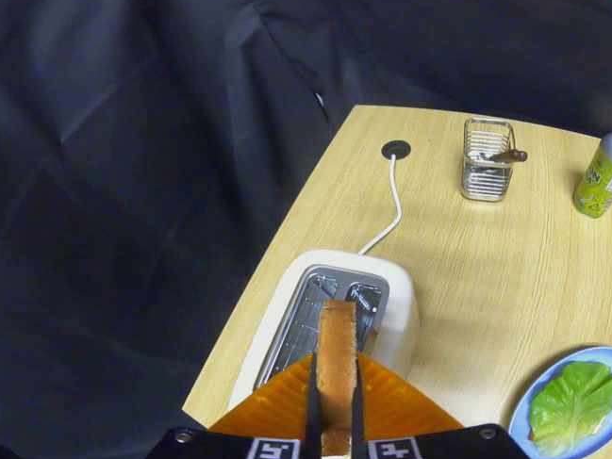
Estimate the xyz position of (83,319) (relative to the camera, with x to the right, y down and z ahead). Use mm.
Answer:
(-529, 235, 557)

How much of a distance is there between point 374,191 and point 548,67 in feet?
1.637

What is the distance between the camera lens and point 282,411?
90 millimetres

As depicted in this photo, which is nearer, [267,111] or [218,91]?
[218,91]

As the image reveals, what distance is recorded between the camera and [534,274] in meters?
0.340

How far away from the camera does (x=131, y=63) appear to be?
1.760ft

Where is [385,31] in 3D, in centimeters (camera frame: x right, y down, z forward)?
(18.0, -56.6, 59.9)

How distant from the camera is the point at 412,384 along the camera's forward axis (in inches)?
12.95

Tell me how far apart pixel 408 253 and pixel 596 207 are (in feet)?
1.044

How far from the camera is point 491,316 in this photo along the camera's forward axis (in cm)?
33.8

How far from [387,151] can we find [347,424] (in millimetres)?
569

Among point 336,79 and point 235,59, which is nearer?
point 235,59

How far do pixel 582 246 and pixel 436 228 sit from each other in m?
0.242

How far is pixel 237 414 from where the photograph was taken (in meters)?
0.087

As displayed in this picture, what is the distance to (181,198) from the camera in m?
0.767

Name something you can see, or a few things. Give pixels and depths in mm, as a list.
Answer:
- toaster (396,307): 236 mm
- table (507,287): 349 mm

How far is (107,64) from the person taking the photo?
49.1cm
